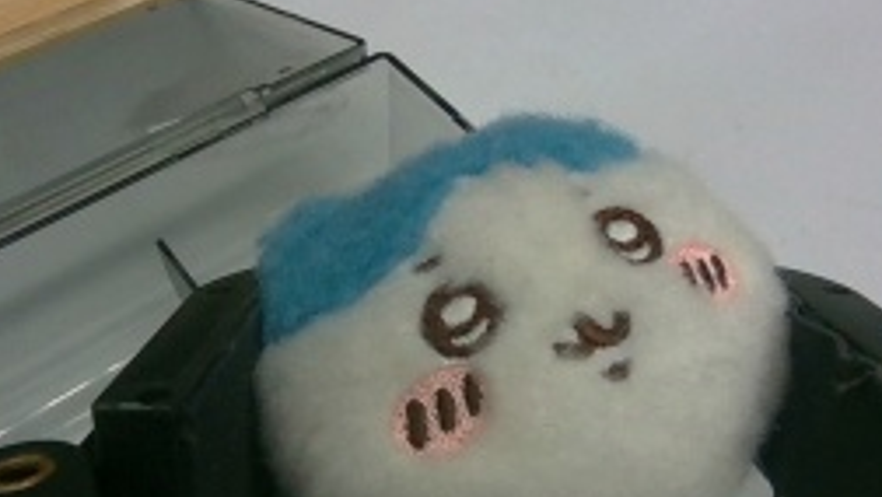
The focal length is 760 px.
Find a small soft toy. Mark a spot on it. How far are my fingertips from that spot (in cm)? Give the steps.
Where the fingertips would meet: pixel (509, 345), depth ≈ 11.4 cm
Small soft toy: pixel (523, 358), depth ≈ 6.5 cm
Forward = object depth - fingertip depth = 6.5 - 11.4 = -4.9 cm
Right of the fingertips ≈ -0.3 cm
Down from the fingertips ≈ -0.2 cm
Distance = √(forward² + right² + down²) = √((-4.9)² + (-0.3)² + (-0.2)²) = 4.9 cm
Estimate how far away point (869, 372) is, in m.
0.070
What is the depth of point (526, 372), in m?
0.065
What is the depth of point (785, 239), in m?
0.205
